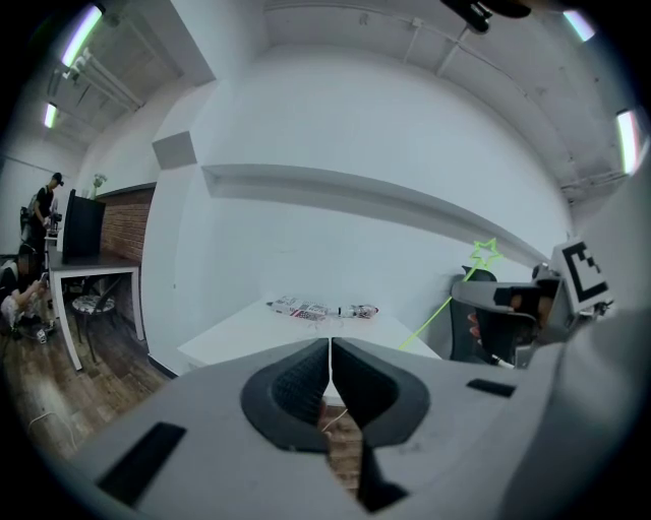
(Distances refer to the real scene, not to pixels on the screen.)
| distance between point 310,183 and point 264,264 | 0.55 meters. |
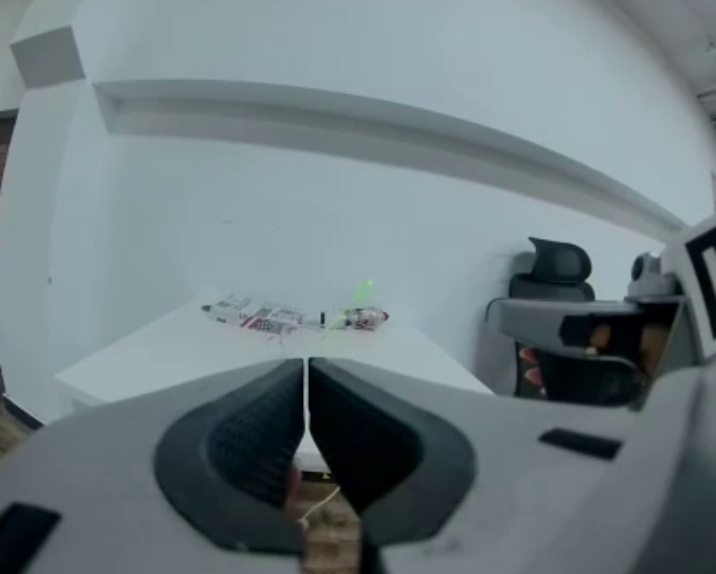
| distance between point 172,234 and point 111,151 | 0.45 meters. |
